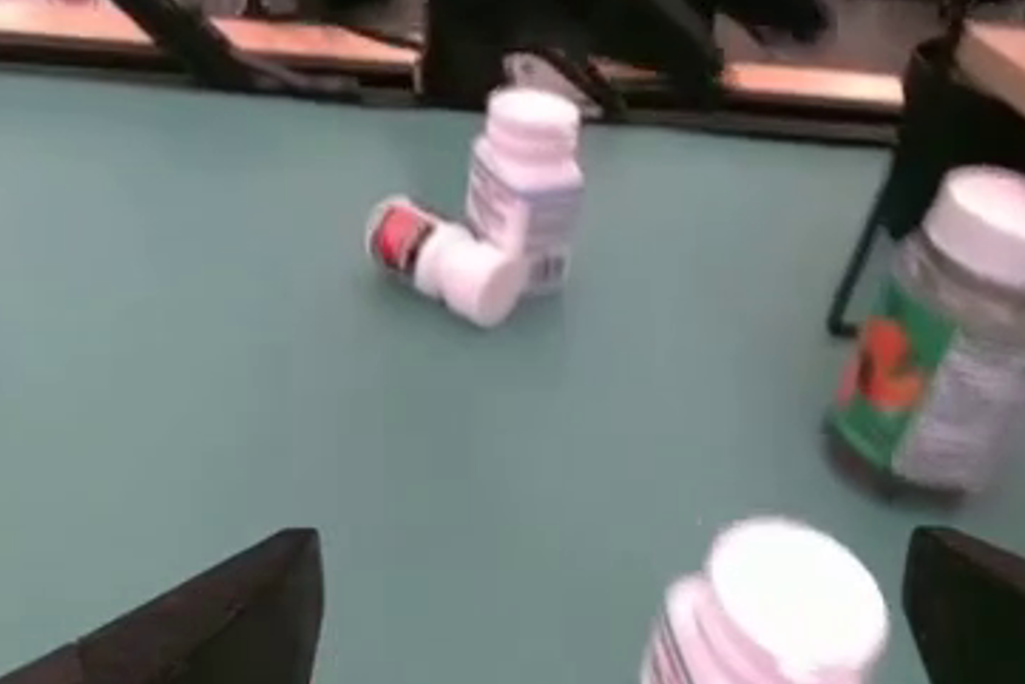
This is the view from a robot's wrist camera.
The width across the white bottle at x=523, y=205 works out to 5.0 cm.
The white bottle at x=523, y=205 appears at a camera distance of 39.4 cm.
